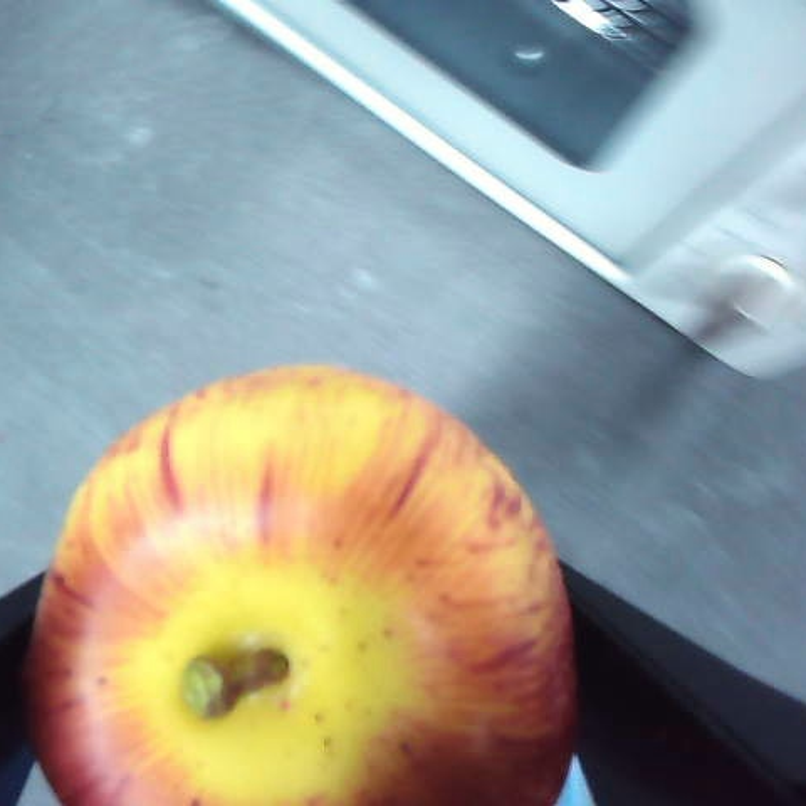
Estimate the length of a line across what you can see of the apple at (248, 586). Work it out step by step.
Real size ≈ 5.9 cm
Opposite edges: (44, 586), (563, 586)
Size in the image = 563 - 44 = 519 px
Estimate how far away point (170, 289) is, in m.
0.332
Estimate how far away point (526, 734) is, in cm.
7.5
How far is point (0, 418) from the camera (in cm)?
32.1
